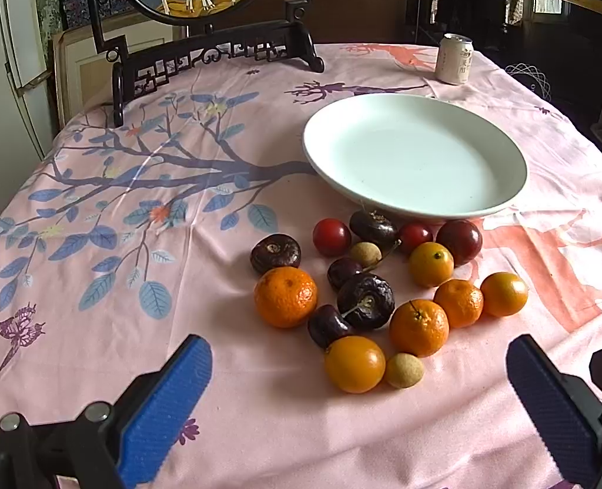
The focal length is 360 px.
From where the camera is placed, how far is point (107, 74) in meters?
1.196

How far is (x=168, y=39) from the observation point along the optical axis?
1.151 metres

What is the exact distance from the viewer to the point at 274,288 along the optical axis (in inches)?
9.77

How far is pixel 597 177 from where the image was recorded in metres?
0.361

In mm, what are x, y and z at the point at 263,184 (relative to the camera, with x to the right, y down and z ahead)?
(-41, -64, 382)

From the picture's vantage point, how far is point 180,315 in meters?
0.272

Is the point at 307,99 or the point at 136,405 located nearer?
the point at 136,405

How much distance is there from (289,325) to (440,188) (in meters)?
0.220

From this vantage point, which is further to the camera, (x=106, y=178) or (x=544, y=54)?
(x=544, y=54)

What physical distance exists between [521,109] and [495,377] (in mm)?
480

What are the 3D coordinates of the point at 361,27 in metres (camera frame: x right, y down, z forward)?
(0.196, -0.797, 1.146)

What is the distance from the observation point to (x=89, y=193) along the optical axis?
0.399 m

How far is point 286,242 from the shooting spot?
298 mm

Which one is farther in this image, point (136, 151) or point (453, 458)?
point (136, 151)

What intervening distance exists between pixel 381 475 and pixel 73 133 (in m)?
0.625

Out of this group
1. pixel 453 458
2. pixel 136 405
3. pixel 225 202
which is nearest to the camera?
pixel 136 405

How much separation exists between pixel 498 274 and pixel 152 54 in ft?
2.033

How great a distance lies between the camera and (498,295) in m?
0.241

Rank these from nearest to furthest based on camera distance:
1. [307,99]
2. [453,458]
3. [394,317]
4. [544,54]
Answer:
[453,458] → [394,317] → [307,99] → [544,54]

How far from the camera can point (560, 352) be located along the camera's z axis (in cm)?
20.3

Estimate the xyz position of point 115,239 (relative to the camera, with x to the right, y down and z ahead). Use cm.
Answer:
(-19.1, -0.4, 33.5)

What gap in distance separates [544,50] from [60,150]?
1.589 meters

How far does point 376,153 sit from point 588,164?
0.314 metres
